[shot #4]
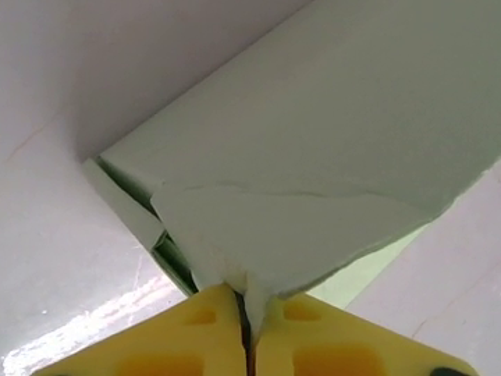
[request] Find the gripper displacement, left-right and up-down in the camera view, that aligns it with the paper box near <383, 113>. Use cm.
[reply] 2.5 centimetres right / 2.5 centimetres up
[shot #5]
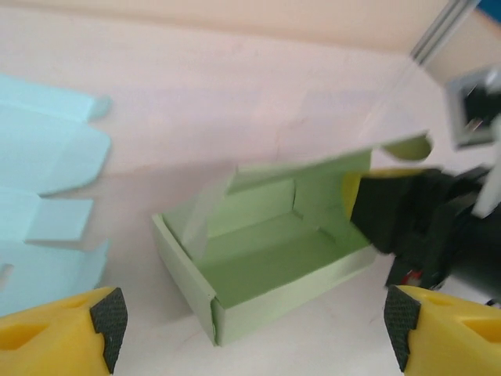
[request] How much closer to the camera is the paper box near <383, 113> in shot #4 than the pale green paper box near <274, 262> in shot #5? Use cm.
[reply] 16.4 centimetres
